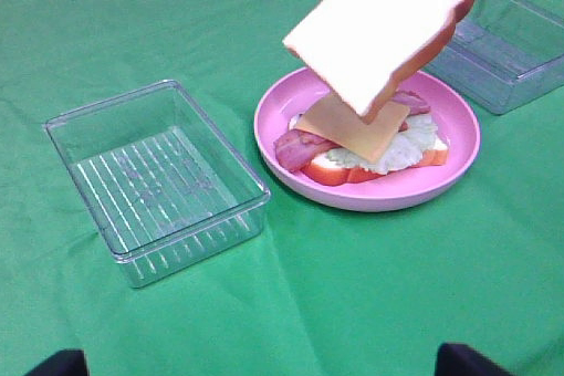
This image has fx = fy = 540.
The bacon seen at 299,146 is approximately 4 cm in width.
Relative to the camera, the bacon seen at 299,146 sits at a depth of 51 cm.
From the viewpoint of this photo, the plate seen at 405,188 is 50 cm away.
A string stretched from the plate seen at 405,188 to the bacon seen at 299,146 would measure 10 cm.
